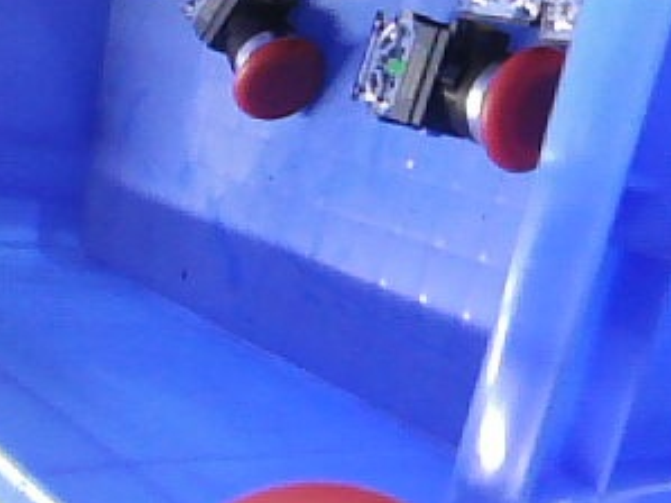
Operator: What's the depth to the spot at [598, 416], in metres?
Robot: 0.181 metres
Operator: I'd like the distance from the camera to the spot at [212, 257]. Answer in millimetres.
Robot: 493 millimetres
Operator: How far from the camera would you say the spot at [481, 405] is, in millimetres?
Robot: 178 millimetres
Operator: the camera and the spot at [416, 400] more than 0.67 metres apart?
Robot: no
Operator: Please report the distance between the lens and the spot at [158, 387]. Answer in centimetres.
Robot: 38.8 centimetres
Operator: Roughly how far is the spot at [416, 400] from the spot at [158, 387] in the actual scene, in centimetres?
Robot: 9.3 centimetres
